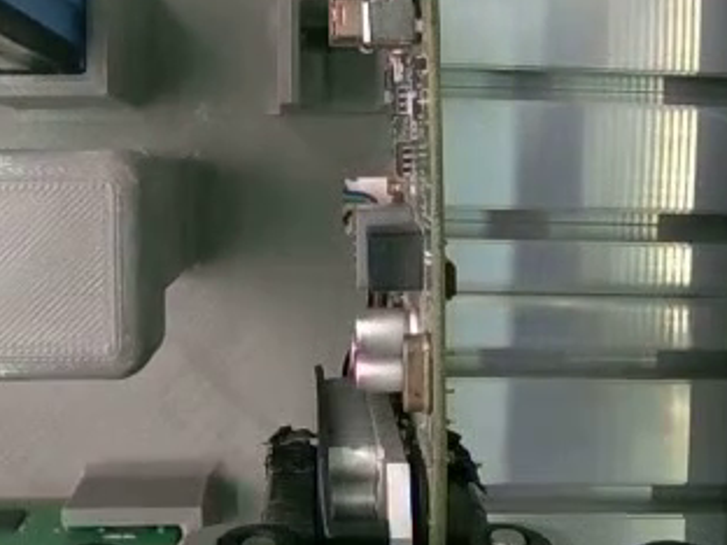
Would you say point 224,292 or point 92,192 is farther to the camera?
point 224,292

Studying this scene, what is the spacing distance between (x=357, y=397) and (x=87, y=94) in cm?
10.6

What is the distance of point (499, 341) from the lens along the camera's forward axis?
26.6 centimetres

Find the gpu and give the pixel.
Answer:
(404,173)

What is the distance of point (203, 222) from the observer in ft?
0.821

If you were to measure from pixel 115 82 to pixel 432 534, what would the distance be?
139 mm

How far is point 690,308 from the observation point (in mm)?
268

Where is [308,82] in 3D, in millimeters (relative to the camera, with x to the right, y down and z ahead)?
(-14, -47, 223)

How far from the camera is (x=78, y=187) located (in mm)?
110

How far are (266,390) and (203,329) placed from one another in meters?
0.024

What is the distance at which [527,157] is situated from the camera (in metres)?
0.260

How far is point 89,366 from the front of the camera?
0.113 meters

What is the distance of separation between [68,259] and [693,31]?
0.683 ft

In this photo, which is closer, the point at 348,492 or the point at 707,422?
the point at 348,492

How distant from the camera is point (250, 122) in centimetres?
24.8

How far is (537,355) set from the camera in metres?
0.267

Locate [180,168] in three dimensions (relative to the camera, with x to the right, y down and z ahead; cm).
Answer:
(-4.8, -2.7, 23.9)
